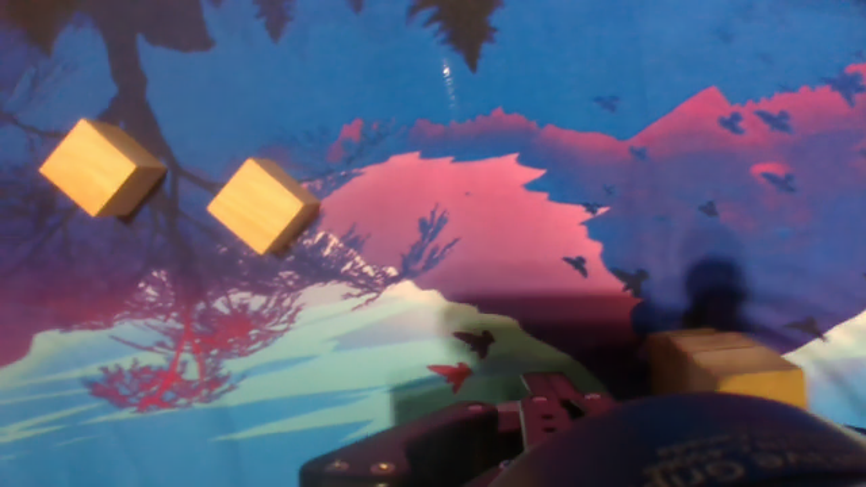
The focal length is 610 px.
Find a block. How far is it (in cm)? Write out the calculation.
Position in the image: (100, 168)
Edge pixels: (76, 202), (129, 137)
Size in the image = √((129 − 76)² + (202 − 137)²) = 84 px
True size ≈ 3.7 cm
Depth = focal length × true size ÷ size in the image = 610 × 3.7 ÷ 84 = 26.9 cm
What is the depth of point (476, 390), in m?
0.29
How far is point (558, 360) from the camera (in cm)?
29.1
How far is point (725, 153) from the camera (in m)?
0.28
